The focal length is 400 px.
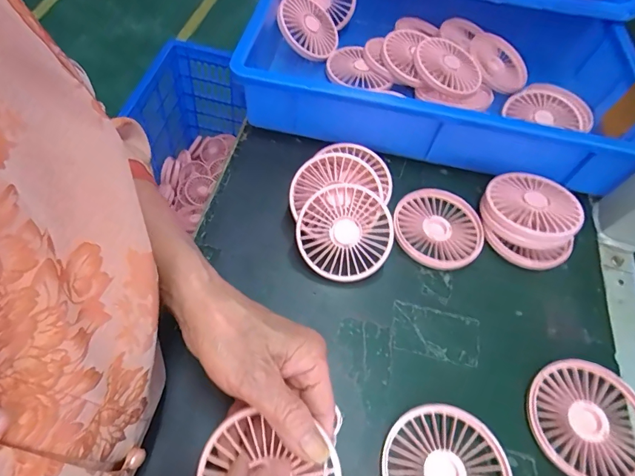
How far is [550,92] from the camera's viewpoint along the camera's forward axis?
0.493 m

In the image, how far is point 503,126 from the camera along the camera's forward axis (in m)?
0.384

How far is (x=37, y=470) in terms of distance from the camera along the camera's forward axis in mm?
168

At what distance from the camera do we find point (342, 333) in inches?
13.84

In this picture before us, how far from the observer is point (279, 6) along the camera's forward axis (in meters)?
0.483

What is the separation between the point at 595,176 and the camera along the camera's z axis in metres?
0.415

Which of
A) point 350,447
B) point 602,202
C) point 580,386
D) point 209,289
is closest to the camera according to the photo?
point 209,289

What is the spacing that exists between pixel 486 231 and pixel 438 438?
20.3 centimetres

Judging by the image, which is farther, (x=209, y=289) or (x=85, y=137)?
(x=209, y=289)

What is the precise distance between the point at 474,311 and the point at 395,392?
4.35 inches

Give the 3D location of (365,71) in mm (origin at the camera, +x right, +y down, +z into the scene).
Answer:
(58, -206, 498)

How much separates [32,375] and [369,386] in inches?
9.33

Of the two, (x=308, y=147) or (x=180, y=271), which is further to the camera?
(x=308, y=147)

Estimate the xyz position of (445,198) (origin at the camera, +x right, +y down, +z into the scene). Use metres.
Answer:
(0.133, -0.042, 0.426)

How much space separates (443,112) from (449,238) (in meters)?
0.121

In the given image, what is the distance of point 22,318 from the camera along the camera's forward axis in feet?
0.564

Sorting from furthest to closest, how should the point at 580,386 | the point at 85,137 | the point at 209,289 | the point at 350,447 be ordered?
the point at 580,386 → the point at 350,447 → the point at 209,289 → the point at 85,137

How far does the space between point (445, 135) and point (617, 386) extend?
260mm

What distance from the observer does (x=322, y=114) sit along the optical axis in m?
0.417

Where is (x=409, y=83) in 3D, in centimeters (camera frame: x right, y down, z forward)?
(10.9, -18.3, 48.2)

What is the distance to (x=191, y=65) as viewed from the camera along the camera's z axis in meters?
1.028

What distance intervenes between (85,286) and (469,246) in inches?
13.13

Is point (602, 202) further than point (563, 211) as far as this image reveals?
Yes
